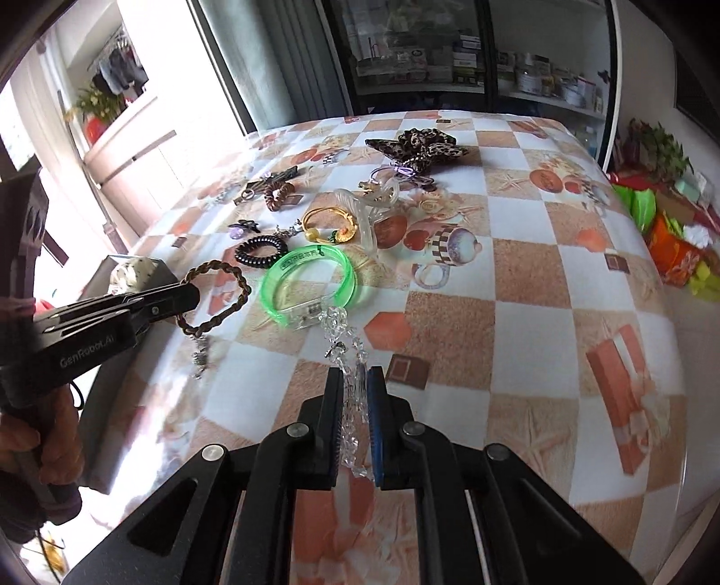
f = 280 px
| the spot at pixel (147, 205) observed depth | 45.5 inches |
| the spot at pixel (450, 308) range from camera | 7.3 inches |
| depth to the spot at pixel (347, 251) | 9.4 inches |
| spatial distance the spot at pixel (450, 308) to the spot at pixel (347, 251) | 4.1 inches |
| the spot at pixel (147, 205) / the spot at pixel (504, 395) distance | 67.7 inches |
